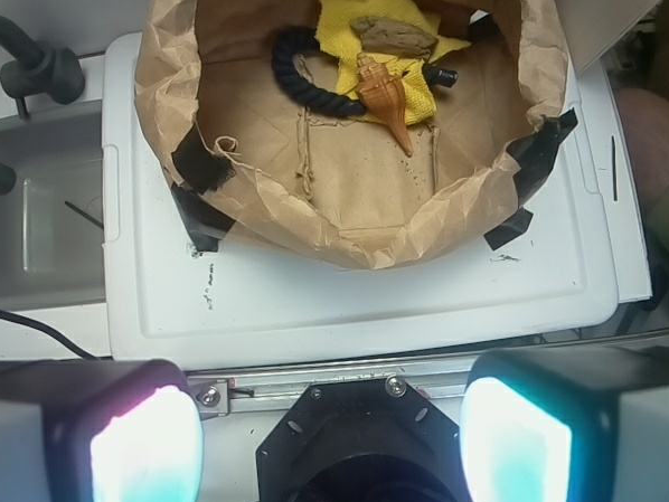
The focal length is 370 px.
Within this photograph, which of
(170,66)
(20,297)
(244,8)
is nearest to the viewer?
(170,66)

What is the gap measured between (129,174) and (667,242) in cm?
59.2

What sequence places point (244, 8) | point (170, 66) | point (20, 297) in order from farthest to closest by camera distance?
point (20, 297) > point (244, 8) > point (170, 66)

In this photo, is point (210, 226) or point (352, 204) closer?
point (210, 226)

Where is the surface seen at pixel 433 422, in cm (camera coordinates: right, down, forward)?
(7.1, 12.2, 26.0)

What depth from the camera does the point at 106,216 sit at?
293 mm

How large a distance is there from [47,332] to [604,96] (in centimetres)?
53.7

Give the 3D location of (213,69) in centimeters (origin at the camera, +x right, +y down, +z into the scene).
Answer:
(-10.3, -15.5, 30.6)

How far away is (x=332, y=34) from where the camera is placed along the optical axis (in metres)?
0.286

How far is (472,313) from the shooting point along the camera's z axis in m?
0.286

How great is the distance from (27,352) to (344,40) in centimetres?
38.4

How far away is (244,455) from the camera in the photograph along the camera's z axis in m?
0.282

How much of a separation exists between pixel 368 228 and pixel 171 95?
0.547ft

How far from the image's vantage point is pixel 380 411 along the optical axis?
265 millimetres

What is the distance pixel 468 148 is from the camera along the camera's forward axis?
302 mm

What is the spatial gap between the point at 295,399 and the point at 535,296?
0.202m

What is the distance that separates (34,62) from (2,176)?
0.363ft

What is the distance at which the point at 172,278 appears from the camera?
11.39 inches

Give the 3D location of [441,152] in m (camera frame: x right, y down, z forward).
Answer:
(0.087, -0.080, 0.302)

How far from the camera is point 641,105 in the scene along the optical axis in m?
0.425

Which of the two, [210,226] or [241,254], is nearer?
[210,226]

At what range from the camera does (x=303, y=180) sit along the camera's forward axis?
29.1 cm
